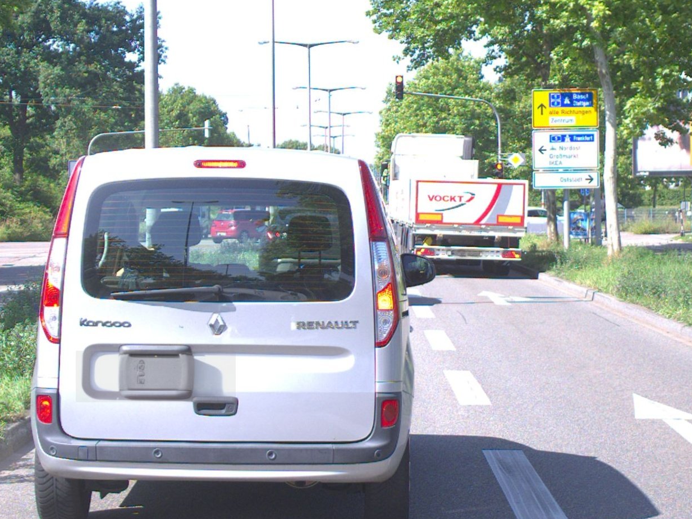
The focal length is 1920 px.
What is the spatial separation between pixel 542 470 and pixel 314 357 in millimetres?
3475

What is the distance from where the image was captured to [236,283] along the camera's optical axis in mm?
7994

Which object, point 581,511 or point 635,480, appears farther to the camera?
point 635,480

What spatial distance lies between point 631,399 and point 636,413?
0.93m

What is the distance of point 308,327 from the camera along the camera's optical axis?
8057 millimetres

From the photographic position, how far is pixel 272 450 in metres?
8.03

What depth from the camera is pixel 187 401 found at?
805 centimetres

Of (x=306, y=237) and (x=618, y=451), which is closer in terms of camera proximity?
(x=306, y=237)

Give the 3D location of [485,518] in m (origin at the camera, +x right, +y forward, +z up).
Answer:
(0.69, 9.47, -1.26)

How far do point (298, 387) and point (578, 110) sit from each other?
162ft

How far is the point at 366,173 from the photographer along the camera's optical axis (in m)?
8.19

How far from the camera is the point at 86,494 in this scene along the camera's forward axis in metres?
8.07

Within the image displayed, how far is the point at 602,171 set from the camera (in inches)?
2240

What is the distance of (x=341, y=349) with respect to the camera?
808 centimetres

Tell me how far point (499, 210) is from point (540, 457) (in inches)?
1214

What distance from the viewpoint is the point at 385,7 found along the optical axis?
2325 inches

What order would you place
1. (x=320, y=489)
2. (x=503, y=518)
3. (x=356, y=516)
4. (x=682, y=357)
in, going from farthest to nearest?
(x=682, y=357), (x=503, y=518), (x=356, y=516), (x=320, y=489)

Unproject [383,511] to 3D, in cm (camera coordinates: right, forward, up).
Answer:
(16, 839, -109)

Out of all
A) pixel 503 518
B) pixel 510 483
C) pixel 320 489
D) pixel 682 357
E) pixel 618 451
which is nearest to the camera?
pixel 320 489

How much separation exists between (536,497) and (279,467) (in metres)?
2.52

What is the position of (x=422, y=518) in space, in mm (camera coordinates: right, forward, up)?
(326, 8260, -1103)

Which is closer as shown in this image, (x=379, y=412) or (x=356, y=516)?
(x=379, y=412)

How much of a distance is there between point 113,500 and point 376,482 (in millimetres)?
1190
